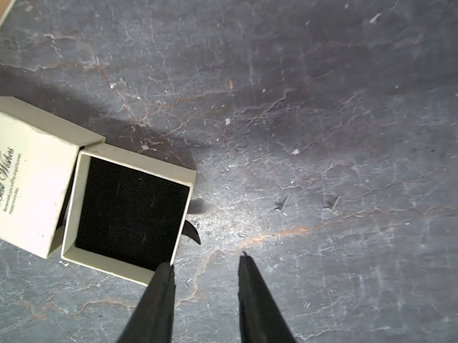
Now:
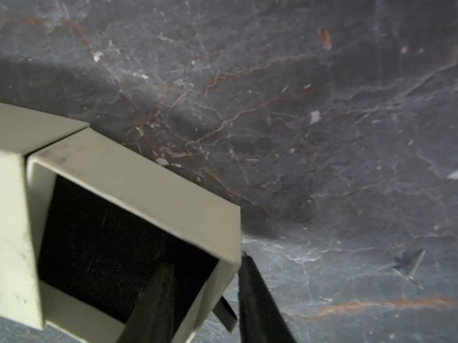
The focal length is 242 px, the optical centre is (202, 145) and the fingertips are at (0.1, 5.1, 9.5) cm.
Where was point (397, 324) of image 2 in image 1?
[283, 249]
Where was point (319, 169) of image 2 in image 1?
[231, 150]
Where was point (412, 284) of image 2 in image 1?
[286, 219]
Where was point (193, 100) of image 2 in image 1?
[165, 111]
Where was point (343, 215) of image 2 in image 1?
[246, 177]
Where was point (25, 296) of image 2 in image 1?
[44, 233]
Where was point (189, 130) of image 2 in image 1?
[162, 128]
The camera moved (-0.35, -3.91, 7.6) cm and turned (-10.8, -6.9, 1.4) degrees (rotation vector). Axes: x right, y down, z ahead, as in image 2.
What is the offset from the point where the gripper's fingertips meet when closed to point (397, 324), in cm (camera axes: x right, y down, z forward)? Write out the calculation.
In image 1: (283, 249)
Lens distortion: small
Without the rotation = (283, 249) rotated by (10.8, 6.9, -1.4) degrees = (313, 200)
Shift in y = 200 - 324 = -124 px
Pixels from centre = 200 - 145 = 55 px
Depth = (focal length * move down - pixels from centre * move ahead) / shift = (242 * (-3.91) - 55 * 7.6) / (-124) = (-946.22 - 418) / (-124) = -1364.22 / (-124) = 11.0 cm
Right of the camera ~ 8.9 cm
Down from the camera ~ 7.6 cm
From the fingertips = (right, down, depth) - fingertips = (8.9, 7.6, 11.0) - (0.1, 5.1, 9.5) = (8.8, 2.5, 1.5) cm
Between the fingers? no
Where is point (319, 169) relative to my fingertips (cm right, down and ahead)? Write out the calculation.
In image 1: (231, 150)
Lens distortion: small
Without the rotation = (231, 150) rotated by (10.8, 6.9, -1.4) degrees = (261, 102)
Shift in y = 102 - 169 = -67 px
Pixels from centre = 102 - 145 = -43 px
Depth = (focal length * move down - pixels from centre * move ahead) / shift = (242 * (-3.91) - (-43) * 7.6) / (-67) = (-946.22 - (-326.8)) / (-67) = -619.42 / (-67) = 9.2 cm
Right of the camera = (x - centre x) * depth / focal length = (319 - 202) * 9.2 / 242 = 4.4 cm
Down from the camera = (y - centre y) * depth / focal length = (169 - 145) * 9.2 / 242 = 0.9 cm
From the fingertips = (right, down, depth) - fingertips = (4.4, 0.9, 9.2) - (0.1, 5.1, 9.5) = (4.3, -4.2, -0.3) cm
Between the fingers? no
